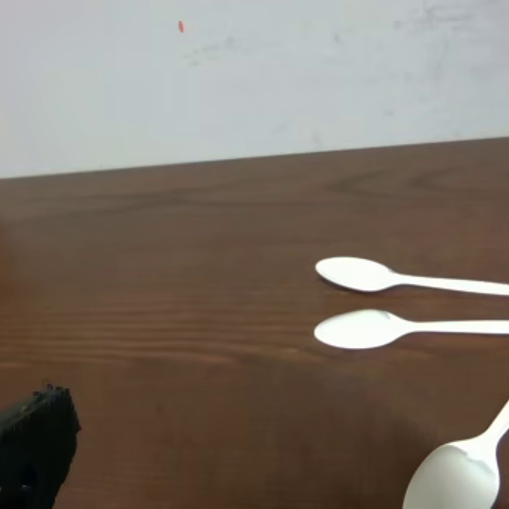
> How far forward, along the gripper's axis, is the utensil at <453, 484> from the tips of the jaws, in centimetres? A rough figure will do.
Still 9 cm.
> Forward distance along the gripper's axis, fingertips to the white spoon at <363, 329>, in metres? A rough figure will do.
Close to 0.21 m.
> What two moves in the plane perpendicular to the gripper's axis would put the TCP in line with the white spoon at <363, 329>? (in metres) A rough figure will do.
In the gripper frame, pointing the fingers straight at the white spoon at <363, 329> calls for a shift of 0.05 m to the right and 0.13 m down.
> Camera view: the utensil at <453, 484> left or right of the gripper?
Right!
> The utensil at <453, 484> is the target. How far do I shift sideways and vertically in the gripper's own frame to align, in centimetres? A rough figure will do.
The alignment correction needed for the utensil at <453, 484> in the tool frame is 8 cm to the right and 14 cm down.
